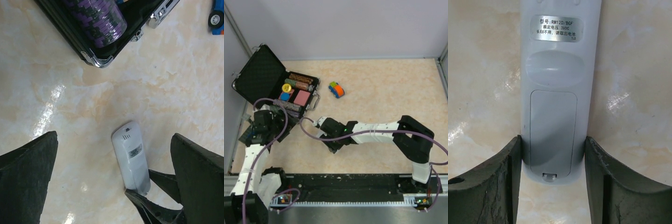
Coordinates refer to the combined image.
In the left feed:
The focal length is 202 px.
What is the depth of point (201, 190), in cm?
9.5
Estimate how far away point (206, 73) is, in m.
0.39
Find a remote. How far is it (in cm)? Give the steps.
Position in the image: (130, 158)
Edges: (118, 163), (146, 156)
Size in the image = √((146 − 118)² + (163 − 156)²) = 29 px
True size ≈ 4.3 cm
Distance = focal length × true size ÷ size in the image = 202 × 4.3 ÷ 29 = 30.0 cm
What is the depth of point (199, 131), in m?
0.44
